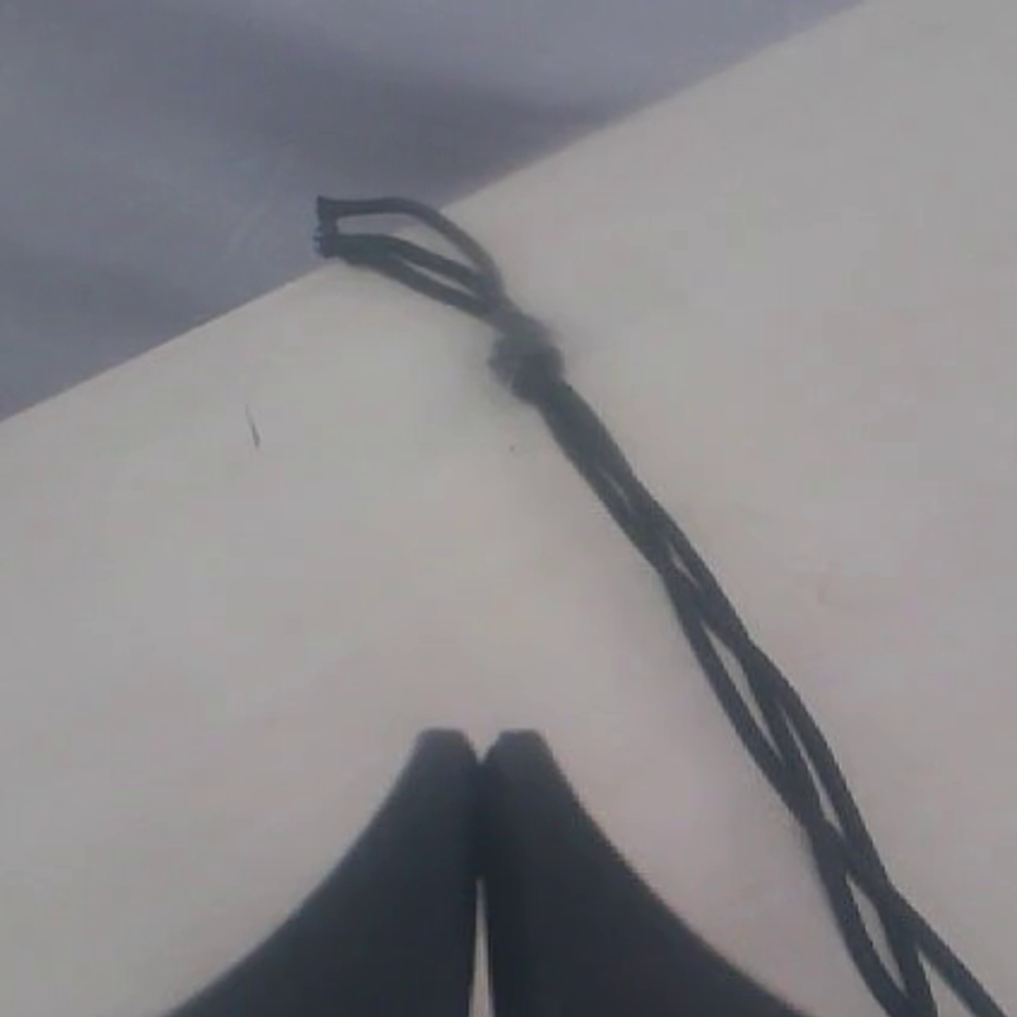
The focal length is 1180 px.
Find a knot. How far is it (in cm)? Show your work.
Location: (525, 359)
Opposite edges: (498, 376), (544, 330)
Span in pixels = √((544 - 498)² + (376 - 330)²) = 65 px
Real span ≈ 2.9 cm
Distance = focal length · real span / span in pixels = 1180 · 2.9 / 65 = 52.6 cm
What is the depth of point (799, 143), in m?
0.594
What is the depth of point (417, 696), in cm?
44.0
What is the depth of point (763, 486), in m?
0.468
